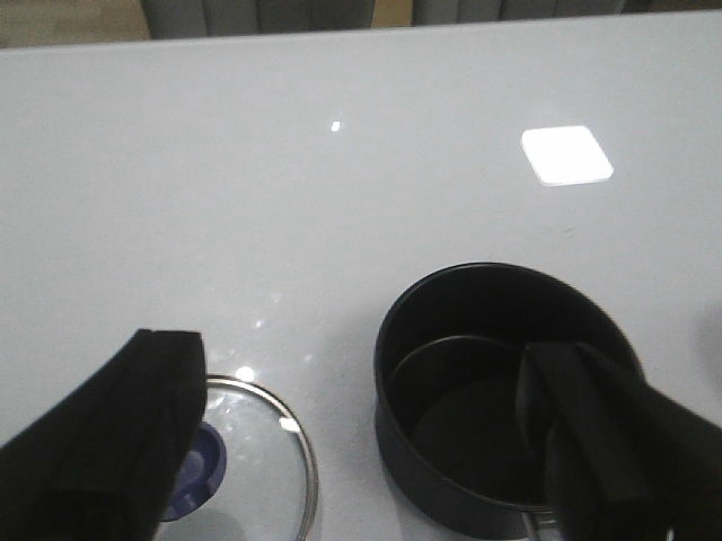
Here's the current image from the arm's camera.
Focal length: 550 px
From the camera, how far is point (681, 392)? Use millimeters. 435 mm
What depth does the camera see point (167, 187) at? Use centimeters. 55.7 cm
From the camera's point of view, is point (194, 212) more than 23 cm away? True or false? true
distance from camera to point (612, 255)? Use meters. 0.527 m
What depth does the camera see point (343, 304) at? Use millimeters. 475 mm
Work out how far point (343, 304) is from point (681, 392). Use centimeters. 27.6 cm
